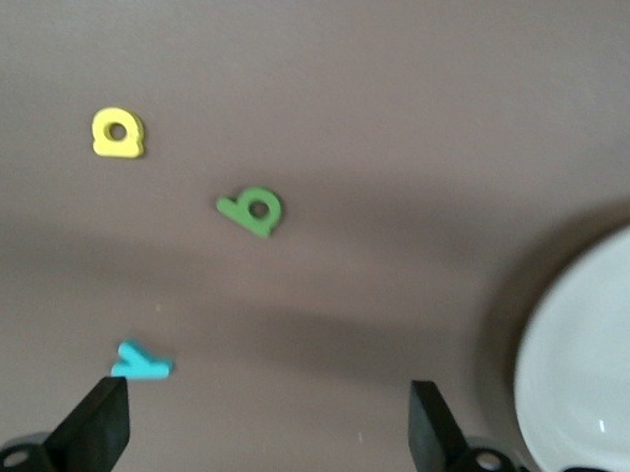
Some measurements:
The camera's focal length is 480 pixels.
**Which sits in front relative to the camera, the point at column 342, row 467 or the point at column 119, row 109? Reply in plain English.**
The closer one is the point at column 119, row 109.

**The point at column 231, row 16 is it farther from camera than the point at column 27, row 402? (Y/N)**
N

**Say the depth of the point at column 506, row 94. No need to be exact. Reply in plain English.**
Estimated at 25 centimeters.

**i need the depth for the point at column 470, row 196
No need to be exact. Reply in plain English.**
The camera is 27 centimeters from the point at column 470, row 196.

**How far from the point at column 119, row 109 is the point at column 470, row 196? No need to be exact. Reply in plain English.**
Around 19 centimeters.

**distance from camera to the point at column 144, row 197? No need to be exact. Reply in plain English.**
26 centimeters or so.

